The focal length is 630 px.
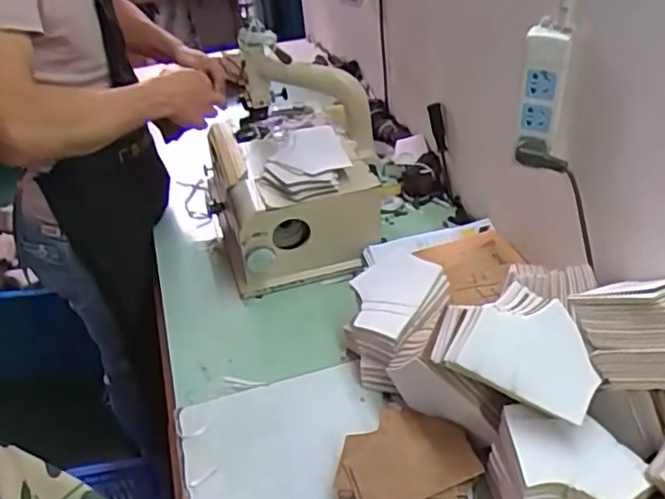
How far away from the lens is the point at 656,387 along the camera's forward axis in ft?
1.890

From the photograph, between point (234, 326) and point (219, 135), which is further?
point (219, 135)

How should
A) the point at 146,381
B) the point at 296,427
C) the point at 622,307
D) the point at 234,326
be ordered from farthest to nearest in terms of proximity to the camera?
1. the point at 146,381
2. the point at 234,326
3. the point at 296,427
4. the point at 622,307

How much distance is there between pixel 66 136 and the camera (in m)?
0.770

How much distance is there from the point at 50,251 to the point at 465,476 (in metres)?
0.749

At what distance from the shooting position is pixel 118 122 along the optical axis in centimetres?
80.7

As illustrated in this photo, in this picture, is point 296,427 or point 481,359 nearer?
point 481,359

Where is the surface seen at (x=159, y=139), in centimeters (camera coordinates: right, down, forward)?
(-34.2, -21.7, 124.4)

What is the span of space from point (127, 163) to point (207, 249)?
0.192 meters

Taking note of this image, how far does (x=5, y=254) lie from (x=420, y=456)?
1458 millimetres

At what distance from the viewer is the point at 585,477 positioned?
0.580 metres

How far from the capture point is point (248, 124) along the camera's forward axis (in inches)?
42.28

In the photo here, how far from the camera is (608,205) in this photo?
2.302ft

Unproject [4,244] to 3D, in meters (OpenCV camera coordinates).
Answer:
(-0.905, -0.014, 1.742)

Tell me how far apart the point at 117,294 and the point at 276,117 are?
0.406 metres

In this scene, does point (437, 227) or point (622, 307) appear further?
point (437, 227)

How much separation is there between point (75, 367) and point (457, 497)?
132.5 cm

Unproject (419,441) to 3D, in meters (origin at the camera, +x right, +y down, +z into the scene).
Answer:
(0.095, 0.209, 0.686)

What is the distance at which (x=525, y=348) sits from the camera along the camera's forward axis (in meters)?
0.611

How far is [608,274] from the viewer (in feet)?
2.352

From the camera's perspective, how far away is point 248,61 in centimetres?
100.8

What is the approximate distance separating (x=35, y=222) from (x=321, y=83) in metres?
0.507

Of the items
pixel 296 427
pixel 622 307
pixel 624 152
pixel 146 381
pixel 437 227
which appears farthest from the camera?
pixel 146 381
